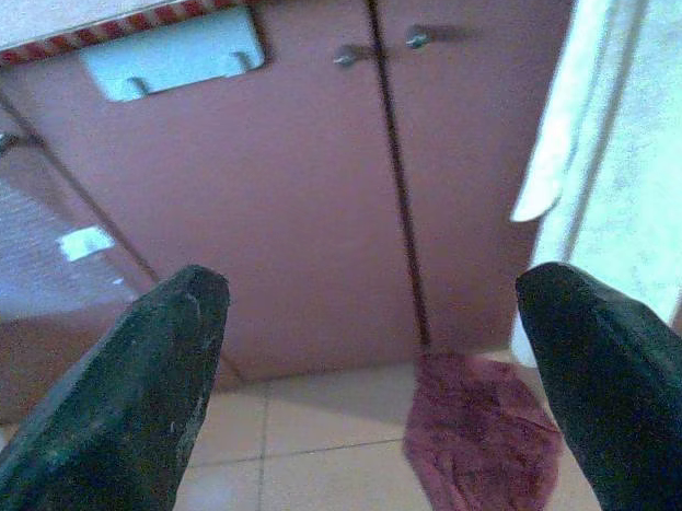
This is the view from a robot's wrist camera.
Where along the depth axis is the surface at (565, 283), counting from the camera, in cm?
8.4

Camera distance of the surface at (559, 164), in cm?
37.4

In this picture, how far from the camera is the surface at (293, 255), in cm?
60.7

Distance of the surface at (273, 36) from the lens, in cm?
37.0

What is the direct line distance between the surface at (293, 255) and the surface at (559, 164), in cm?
35.2

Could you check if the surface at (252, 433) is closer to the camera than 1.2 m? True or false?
true

